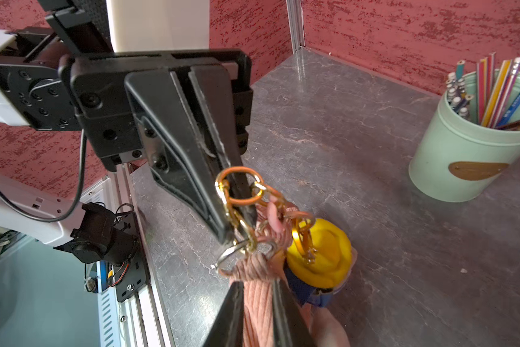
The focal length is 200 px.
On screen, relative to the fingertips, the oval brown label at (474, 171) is higher.
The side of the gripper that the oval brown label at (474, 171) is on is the right.
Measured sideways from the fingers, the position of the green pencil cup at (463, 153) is 27.2 centimeters right.
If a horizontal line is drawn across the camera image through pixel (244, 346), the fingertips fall above it.
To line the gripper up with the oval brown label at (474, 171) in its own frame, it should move 29.6 centimeters right and 3.1 centimeters down.
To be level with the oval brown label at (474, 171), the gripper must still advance 19.0 centimeters.
